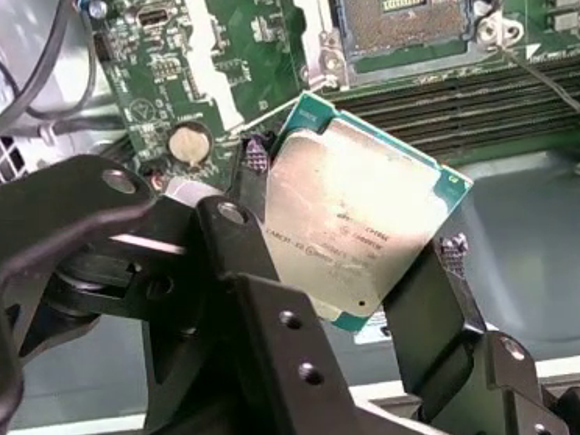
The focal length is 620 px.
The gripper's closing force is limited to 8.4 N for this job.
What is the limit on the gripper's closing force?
The closing force is limited to 8.4 N.
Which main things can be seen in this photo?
Processor chip, black gripper, circuit board, coin cell, memory slots, cables
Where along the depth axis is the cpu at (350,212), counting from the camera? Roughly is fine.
It's 0.15 metres away.
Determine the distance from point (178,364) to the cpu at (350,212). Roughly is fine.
Approximately 0.06 metres.
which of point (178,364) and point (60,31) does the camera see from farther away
That's point (60,31).
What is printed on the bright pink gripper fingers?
The gripper fingers are black, not bright pink.
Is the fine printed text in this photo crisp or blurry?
The fine printed text is blurry and hard to read.
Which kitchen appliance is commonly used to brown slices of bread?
A toaster
